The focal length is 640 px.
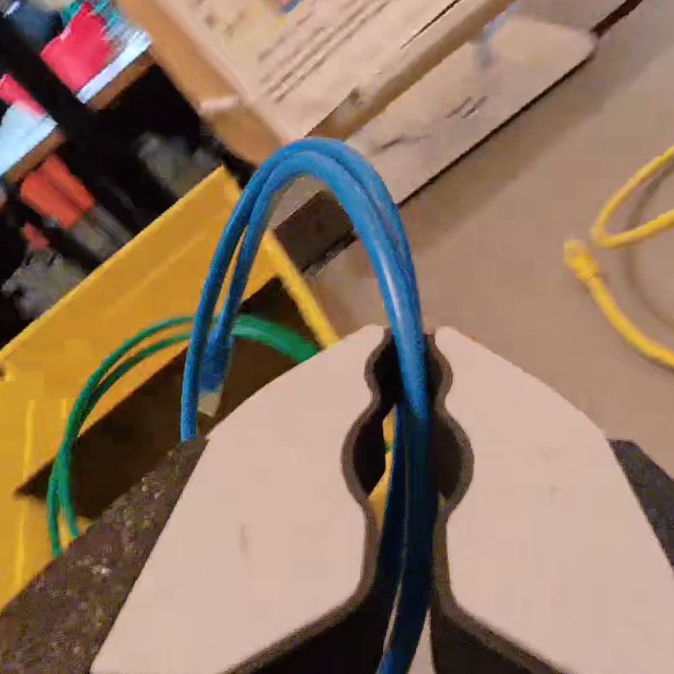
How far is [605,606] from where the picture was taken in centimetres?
6.5

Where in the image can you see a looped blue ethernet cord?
[393,253]

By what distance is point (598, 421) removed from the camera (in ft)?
0.930

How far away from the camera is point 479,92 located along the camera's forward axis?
54.0cm

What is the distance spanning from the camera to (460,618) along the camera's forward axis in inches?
2.59

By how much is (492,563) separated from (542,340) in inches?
11.08

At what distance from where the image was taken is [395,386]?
0.407 feet

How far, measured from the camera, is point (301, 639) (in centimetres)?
6.5

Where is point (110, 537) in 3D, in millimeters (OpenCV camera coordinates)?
(-27, 25, 80)

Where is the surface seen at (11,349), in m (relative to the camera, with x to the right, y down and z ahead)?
(-0.226, 0.014, 0.487)

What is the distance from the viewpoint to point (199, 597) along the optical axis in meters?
0.071

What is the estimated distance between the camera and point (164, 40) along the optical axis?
41.5 centimetres
